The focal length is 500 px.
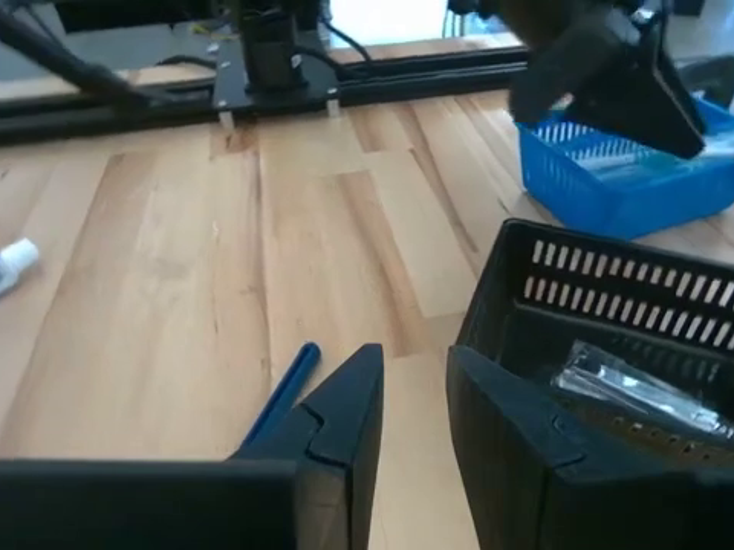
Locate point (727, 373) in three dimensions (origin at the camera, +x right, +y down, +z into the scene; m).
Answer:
(0.191, 0.052, 0.257)

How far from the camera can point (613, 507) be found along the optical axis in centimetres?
5.0

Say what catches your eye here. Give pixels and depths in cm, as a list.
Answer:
- black bin [656, 352]: 27.0 cm
- blue razor [276, 401]: 25.6 cm

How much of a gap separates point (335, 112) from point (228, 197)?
0.16 metres

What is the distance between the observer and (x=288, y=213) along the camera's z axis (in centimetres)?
38.7

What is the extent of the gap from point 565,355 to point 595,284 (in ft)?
0.14

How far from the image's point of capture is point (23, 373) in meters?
0.28

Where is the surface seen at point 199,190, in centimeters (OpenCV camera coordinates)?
(-13.9, -7.0, 41.6)

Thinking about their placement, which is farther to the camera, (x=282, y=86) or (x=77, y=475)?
(x=282, y=86)

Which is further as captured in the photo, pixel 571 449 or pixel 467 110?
pixel 467 110

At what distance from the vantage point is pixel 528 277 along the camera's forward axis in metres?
0.29

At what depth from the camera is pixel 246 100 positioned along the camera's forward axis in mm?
493

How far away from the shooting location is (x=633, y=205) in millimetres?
318

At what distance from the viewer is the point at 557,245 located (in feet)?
0.90

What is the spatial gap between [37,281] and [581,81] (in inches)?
13.84

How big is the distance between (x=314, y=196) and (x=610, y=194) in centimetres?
21.7

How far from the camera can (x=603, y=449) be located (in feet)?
0.20

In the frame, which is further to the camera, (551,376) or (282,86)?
(282,86)
